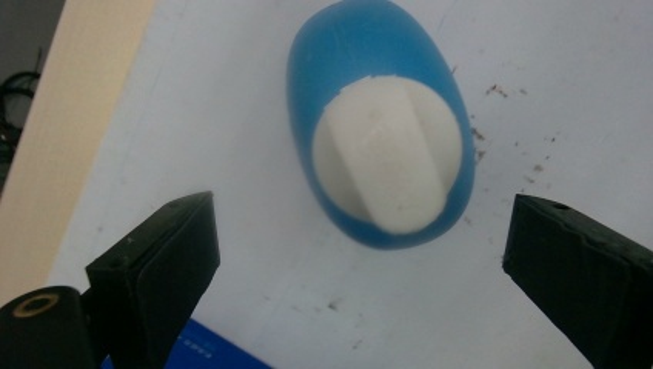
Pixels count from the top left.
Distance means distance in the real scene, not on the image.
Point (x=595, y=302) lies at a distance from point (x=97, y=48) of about 37 cm.
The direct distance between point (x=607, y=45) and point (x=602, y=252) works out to 24 cm.
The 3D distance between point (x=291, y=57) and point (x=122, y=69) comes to 16 cm.
